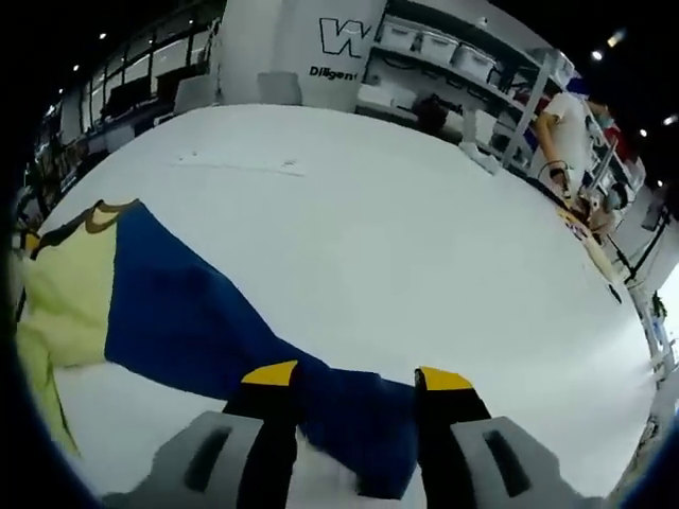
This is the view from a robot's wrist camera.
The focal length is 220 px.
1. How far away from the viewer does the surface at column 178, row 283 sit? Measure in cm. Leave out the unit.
14.1
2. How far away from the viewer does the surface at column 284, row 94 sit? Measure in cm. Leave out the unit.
139.5
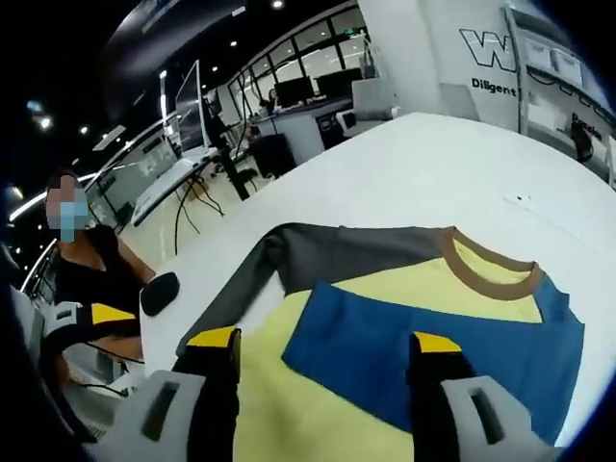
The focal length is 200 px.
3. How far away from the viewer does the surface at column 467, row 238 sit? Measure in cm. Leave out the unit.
19.4
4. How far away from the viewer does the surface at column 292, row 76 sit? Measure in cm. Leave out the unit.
321.7
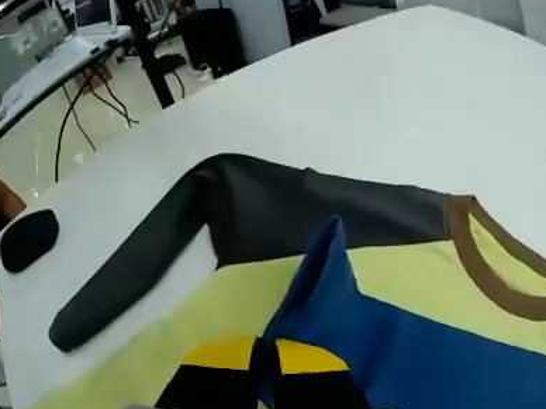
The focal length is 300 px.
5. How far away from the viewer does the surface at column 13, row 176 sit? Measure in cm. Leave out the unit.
190.4
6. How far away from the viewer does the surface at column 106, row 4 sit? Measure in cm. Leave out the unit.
32.2
